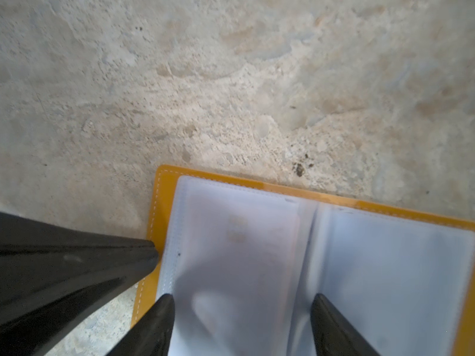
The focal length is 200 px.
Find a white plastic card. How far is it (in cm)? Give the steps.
Pixel: (257, 250)
Edge pixels: (161, 262), (458, 319)
Size in pixels = √((458 − 161)² + (319 − 262)²) = 302 px
Physical size ≈ 14.0 cm
Depth = focal length × physical size ÷ size in pixels = 200 × 14.0 ÷ 302 = 9.3 cm
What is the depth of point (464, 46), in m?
0.091
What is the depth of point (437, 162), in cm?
9.2
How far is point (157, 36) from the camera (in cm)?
11.1
